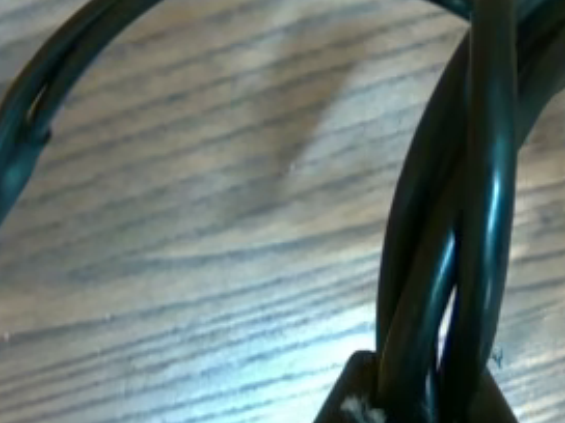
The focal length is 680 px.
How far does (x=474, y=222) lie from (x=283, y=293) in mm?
124

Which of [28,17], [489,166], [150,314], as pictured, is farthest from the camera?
[150,314]

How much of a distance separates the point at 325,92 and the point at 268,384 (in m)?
0.09

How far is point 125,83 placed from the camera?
17.9 centimetres

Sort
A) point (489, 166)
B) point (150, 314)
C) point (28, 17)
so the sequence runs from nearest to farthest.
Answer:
point (489, 166)
point (28, 17)
point (150, 314)

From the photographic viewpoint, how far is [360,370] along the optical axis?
0.09 m

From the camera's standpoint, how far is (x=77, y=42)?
0.558 ft

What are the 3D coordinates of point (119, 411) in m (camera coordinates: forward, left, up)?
(0.204, 0.043, -0.054)

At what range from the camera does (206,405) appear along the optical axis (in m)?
0.21

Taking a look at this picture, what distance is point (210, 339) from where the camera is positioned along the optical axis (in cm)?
20.0

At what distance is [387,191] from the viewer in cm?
19.2

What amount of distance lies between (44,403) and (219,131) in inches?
3.39

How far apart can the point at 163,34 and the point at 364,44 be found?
0.05 metres

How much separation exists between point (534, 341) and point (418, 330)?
0.481 feet

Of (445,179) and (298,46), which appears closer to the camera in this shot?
(445,179)

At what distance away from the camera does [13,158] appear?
17.9cm

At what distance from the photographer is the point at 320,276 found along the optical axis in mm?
198

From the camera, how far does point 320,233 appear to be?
7.65 inches

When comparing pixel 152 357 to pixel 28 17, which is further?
pixel 152 357

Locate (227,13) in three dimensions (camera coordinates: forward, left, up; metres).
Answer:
(0.175, 0.014, 0.051)

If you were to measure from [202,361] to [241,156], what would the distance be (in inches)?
2.35

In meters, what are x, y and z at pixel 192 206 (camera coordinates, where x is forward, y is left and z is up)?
(0.189, 0.023, 0.002)

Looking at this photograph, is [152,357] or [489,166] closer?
[489,166]
